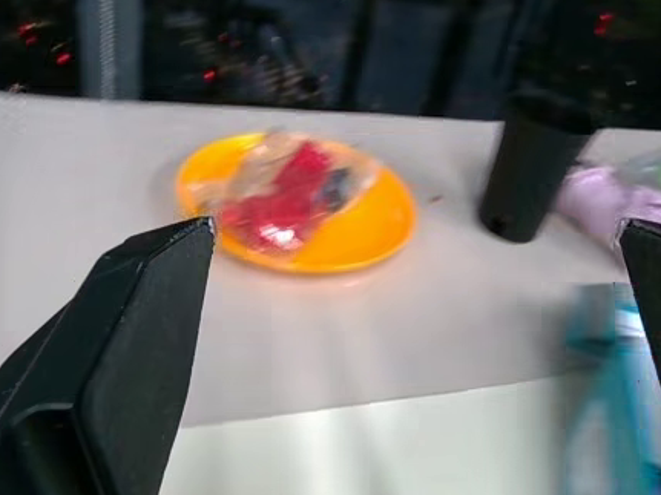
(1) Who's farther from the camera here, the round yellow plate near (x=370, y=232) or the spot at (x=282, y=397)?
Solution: round yellow plate near (x=370, y=232)
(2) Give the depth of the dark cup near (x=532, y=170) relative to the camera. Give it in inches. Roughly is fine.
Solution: 17
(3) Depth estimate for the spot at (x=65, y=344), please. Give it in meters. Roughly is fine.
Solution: 0.07
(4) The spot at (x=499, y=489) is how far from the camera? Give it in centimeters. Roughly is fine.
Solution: 30
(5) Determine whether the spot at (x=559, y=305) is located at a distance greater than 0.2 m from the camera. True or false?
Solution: true
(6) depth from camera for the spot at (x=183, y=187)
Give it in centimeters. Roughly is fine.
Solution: 43
